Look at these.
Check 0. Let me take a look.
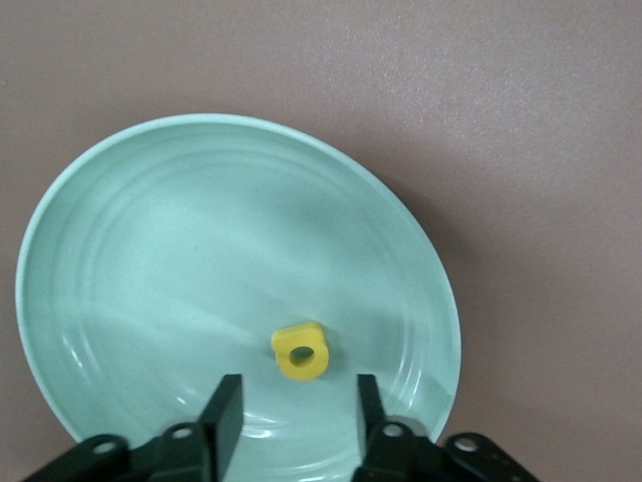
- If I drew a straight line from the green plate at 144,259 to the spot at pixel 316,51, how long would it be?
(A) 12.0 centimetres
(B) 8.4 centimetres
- A
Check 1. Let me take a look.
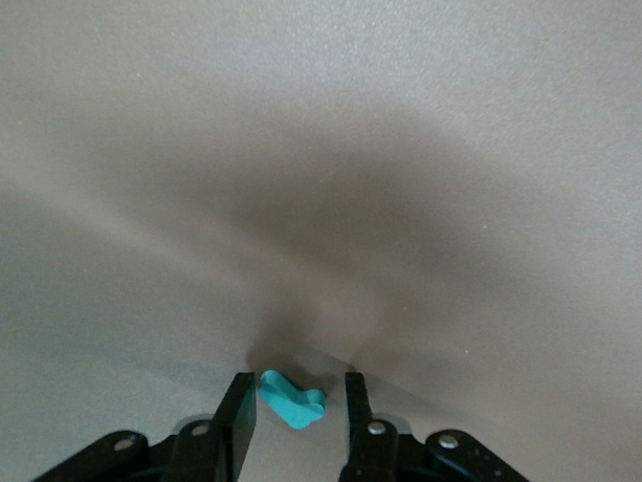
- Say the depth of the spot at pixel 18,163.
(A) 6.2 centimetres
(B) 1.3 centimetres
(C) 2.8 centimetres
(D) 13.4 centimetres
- D
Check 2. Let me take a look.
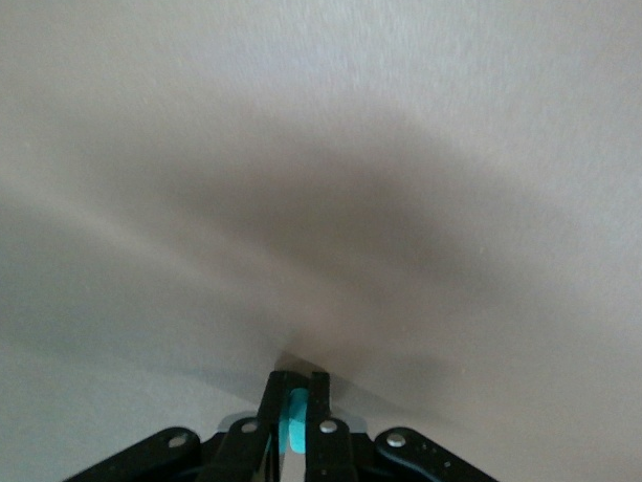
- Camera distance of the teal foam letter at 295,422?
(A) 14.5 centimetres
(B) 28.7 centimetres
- A
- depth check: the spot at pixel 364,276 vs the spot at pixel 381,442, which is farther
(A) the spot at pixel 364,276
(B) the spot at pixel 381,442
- A
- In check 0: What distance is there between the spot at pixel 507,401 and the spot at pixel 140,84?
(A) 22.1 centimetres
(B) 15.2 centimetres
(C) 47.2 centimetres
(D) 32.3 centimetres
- A
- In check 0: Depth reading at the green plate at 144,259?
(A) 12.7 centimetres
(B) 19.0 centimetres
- B
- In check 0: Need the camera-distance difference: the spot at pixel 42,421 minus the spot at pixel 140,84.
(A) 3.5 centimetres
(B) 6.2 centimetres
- B
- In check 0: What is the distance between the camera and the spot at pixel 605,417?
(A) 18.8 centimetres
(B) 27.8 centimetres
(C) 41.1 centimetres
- A
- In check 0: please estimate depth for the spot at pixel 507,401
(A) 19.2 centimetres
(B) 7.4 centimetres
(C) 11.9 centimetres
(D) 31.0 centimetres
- A
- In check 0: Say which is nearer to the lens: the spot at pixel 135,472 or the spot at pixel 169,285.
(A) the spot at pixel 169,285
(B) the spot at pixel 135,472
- B
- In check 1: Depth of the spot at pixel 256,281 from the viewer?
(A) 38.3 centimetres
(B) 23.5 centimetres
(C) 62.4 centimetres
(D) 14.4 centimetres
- D
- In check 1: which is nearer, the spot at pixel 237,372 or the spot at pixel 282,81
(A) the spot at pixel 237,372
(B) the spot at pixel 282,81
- B
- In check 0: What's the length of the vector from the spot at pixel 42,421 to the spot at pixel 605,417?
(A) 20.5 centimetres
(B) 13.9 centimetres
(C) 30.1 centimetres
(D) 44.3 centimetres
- C
